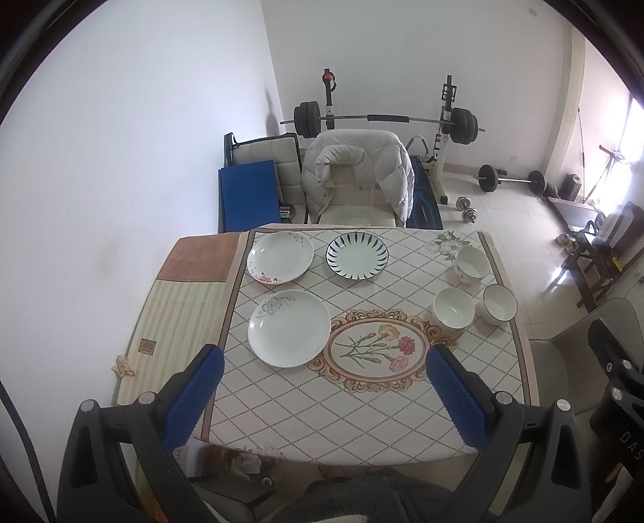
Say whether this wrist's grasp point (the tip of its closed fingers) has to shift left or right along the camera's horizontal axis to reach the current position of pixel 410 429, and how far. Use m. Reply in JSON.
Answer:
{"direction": "right", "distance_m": 0.186}

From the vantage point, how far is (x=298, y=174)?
125.8cm

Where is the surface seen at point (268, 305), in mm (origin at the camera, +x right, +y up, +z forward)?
(-145, -85, 634)

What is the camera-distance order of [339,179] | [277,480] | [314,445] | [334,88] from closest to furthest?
1. [314,445]
2. [277,480]
3. [339,179]
4. [334,88]

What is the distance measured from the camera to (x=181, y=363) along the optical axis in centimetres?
56.7

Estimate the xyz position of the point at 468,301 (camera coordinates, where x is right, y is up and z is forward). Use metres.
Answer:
(0.385, -0.076, 0.574)

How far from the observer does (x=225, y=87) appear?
1002 millimetres

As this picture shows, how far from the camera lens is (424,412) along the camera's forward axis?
1.462ft

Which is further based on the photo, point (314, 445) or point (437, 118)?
point (437, 118)

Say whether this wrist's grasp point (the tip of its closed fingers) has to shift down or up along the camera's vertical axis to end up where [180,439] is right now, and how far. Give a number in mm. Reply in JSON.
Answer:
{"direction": "down", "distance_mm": 30}

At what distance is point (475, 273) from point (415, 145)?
1847 millimetres

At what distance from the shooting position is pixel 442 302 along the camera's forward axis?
600 mm

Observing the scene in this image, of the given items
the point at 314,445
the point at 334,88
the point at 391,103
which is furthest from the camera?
the point at 391,103

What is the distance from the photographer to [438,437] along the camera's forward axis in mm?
404

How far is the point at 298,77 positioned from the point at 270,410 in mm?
2367

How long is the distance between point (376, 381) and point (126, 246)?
825mm

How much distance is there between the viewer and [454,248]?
70.7 centimetres

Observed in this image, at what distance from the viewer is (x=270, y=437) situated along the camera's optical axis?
1.460ft

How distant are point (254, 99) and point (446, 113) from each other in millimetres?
1503

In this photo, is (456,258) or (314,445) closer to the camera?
(314,445)

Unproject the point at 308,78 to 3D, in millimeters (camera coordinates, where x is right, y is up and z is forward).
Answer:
(-132, 1719, 1676)

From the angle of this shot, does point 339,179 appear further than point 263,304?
Yes

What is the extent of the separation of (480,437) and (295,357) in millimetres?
533

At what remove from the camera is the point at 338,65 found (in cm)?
154.4

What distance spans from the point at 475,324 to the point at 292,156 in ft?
3.726

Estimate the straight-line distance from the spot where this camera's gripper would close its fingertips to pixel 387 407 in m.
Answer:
0.444

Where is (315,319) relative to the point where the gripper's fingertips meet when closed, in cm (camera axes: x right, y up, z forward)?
(-2.0, -8.1, 48.5)
